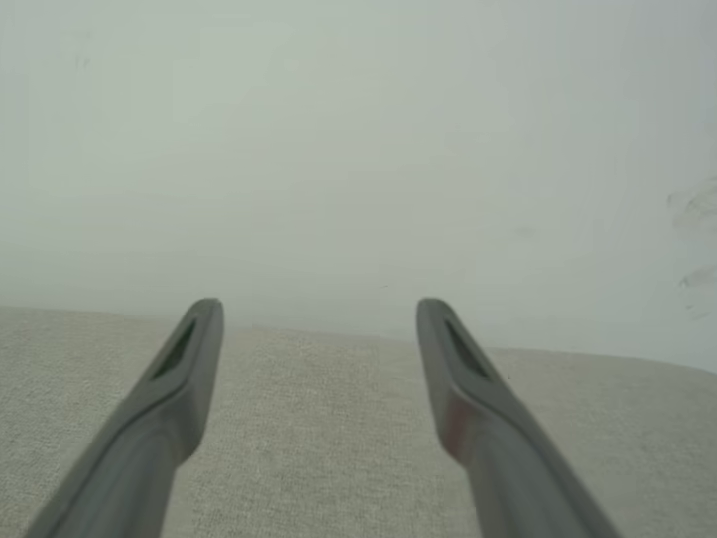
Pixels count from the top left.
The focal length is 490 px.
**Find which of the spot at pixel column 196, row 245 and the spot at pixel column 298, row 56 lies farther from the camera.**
the spot at pixel column 196, row 245

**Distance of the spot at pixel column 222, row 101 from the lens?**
583 mm

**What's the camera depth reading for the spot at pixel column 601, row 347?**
662 mm

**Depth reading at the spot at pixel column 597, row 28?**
535 mm

